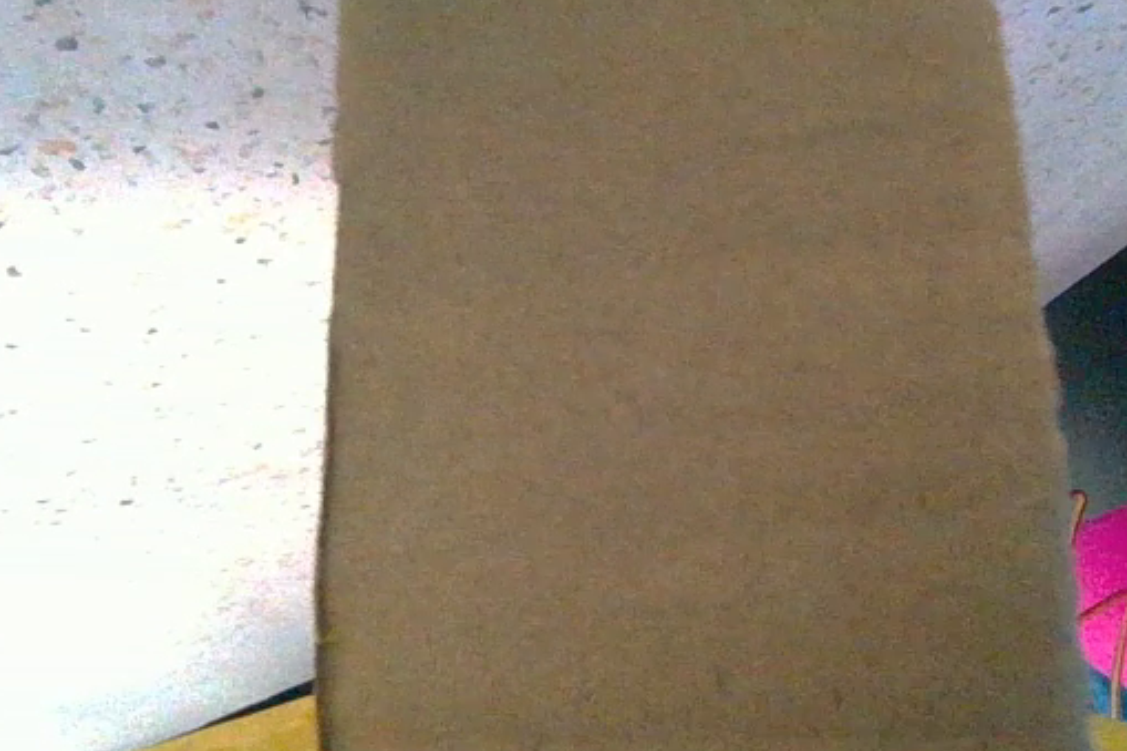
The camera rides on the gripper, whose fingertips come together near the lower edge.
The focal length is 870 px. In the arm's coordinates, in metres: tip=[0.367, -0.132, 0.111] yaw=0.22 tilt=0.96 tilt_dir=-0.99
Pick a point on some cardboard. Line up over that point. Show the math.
Cardboard: at (694, 590)
Where the gripper would land: (358, 2)
Error right in the picture ≈ 0.006 m
Error up in the picture ≈ 0.041 m, ignoring height (the point only appears below the landing spot because of the viewpoint)
Picture right, in the arm's axes = (cos(yaw), sin(yaw)) = (cos(0.22), sin(0.22)) = (0.976, 0.218)
Picture up, in the arm's axes = (-sin(yaw), cos(yaw)) = (-0.218, 0.976)
Move = error right * picture right + error up * picture up = 0.006 * (0.976, 0.218) + 0.041 * (-0.218, 0.976) = (-0.003, 0.041) m
New position = tip + move = (0.367, -0.132) + (-0.003, 0.041) = (0.364, -0.091) m
Distance to move = sqrt((-0.003)^2 + 0.041^2) = 0.041 m
Lined up to begin with (within 0.02 m)? 0.041 >= 0.02, so no
